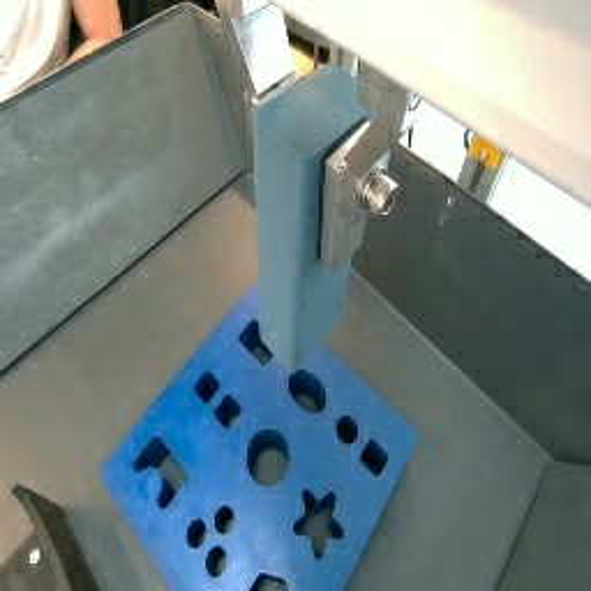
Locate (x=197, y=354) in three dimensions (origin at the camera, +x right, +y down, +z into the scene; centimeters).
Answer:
(-10.2, 5.0, 40.3)

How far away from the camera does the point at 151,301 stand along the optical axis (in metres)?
0.492

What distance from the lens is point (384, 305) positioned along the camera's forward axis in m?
0.487

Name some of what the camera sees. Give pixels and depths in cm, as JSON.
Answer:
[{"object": "dark fixture", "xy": [47, 543], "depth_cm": 31.5}]

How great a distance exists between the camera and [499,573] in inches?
13.77

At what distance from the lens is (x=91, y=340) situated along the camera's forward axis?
467 millimetres

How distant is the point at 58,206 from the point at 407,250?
44.9 centimetres

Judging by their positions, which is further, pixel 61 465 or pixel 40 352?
pixel 40 352

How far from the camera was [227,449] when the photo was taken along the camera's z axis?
0.357 meters

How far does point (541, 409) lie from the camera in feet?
1.265

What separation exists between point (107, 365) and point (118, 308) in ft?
0.214

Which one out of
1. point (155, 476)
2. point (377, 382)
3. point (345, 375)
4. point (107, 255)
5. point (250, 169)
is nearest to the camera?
point (155, 476)

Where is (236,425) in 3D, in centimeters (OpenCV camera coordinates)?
(-5.3, 10.0, 36.6)

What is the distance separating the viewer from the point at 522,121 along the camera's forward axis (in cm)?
6.2

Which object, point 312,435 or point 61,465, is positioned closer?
point 312,435

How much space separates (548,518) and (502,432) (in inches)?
2.96

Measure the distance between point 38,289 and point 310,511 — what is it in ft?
1.300

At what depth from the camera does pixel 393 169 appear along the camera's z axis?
1.364ft
